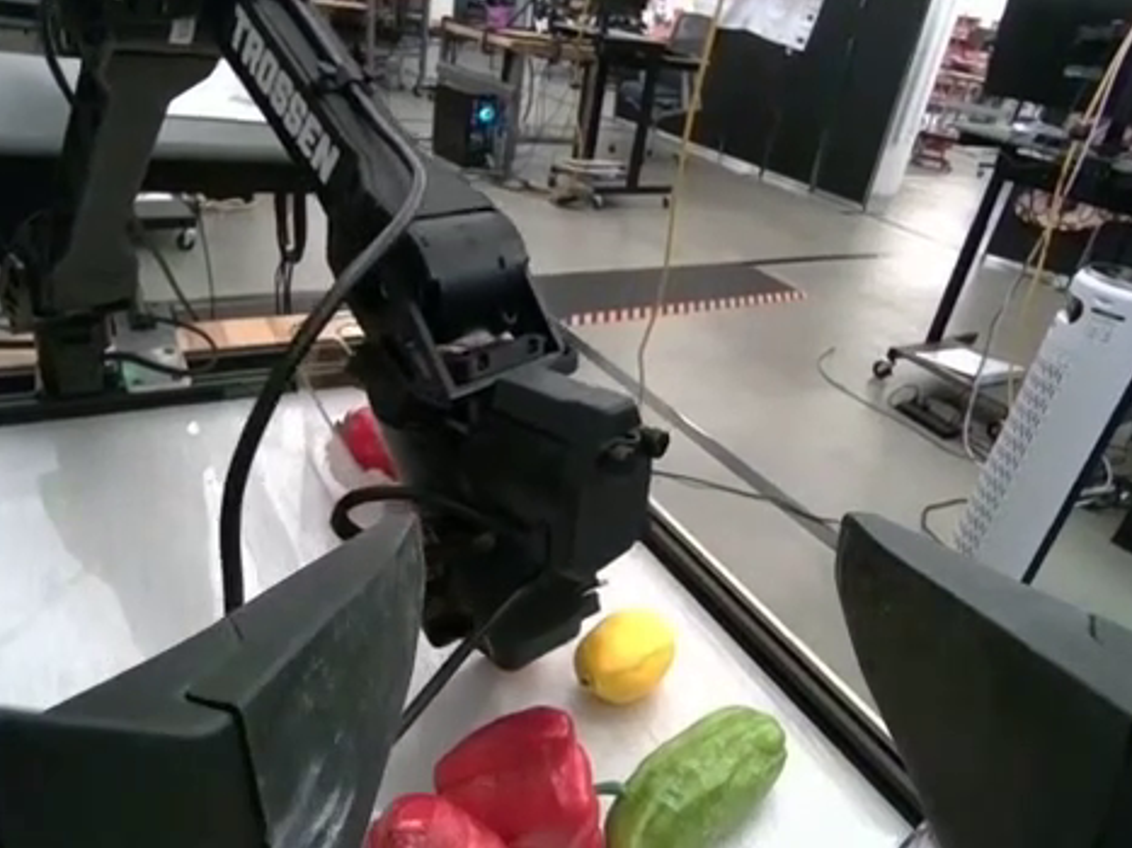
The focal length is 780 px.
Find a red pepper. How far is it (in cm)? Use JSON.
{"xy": [512, 774], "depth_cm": 36.6}
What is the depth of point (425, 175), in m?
0.354
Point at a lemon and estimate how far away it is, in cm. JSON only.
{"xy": [626, 652], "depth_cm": 46.5}
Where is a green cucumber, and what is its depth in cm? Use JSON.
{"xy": [706, 776], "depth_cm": 39.4}
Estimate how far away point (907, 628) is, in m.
0.086
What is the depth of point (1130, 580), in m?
2.305
